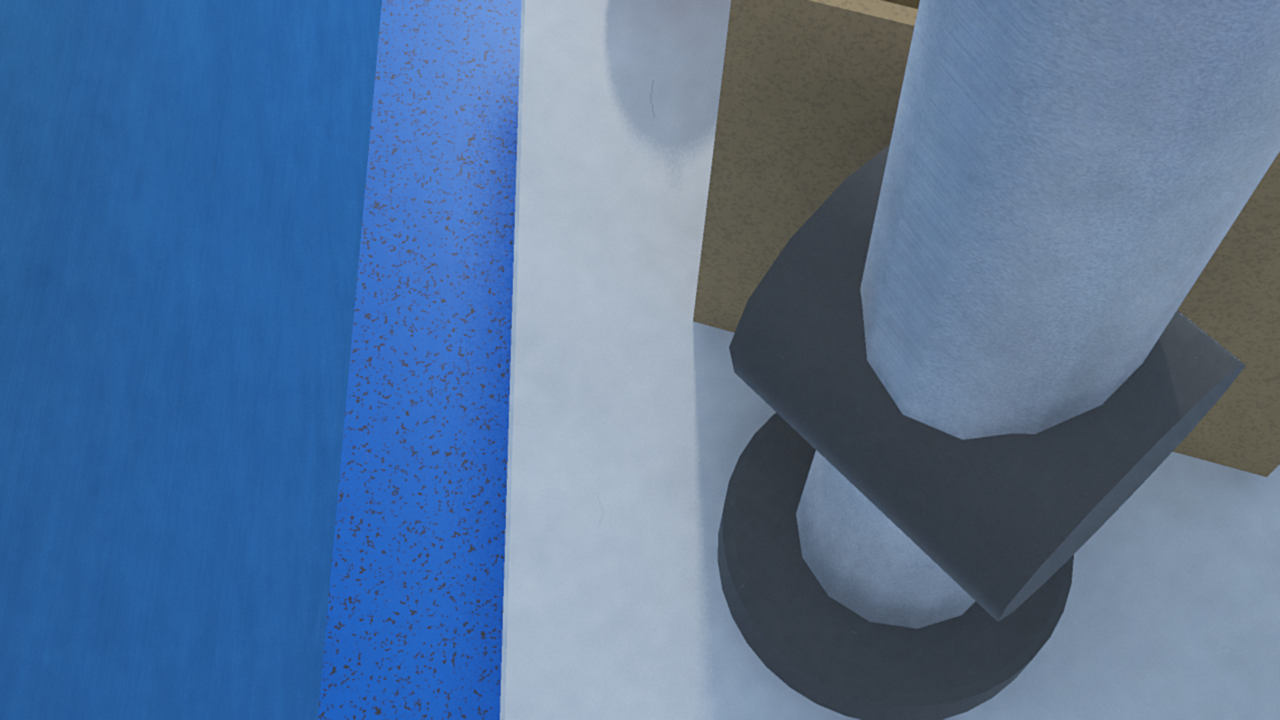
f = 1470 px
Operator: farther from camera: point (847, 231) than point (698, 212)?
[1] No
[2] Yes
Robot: [1] No
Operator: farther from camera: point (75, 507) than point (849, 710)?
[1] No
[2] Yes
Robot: [2] Yes
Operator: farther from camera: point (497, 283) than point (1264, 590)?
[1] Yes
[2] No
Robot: [1] Yes
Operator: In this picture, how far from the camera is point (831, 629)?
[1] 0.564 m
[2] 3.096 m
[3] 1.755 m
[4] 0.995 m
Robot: [1] 0.564 m
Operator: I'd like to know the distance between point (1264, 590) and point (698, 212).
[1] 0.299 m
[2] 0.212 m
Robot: [1] 0.299 m
